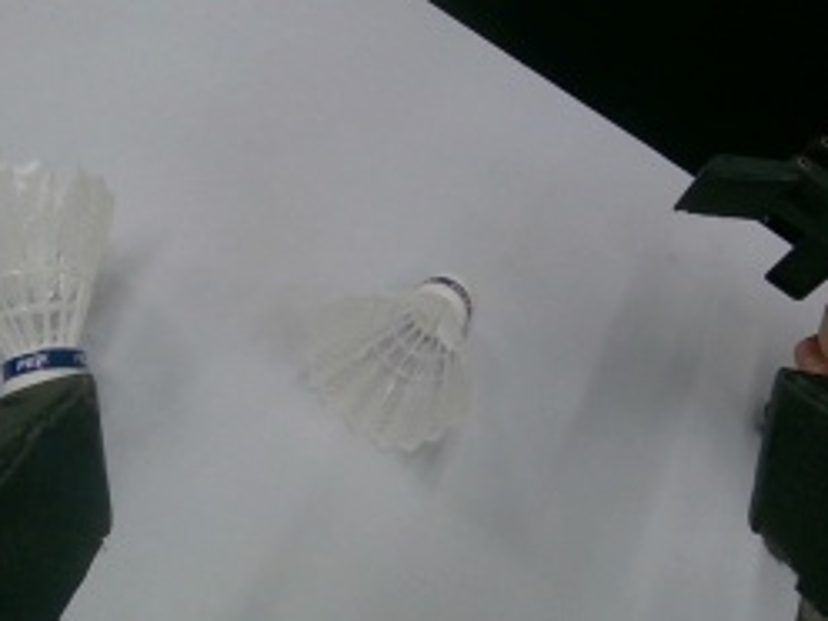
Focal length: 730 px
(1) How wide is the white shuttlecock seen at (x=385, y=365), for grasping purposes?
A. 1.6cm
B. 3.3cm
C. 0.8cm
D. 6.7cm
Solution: D.
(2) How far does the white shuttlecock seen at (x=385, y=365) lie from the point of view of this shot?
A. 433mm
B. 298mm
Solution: B.
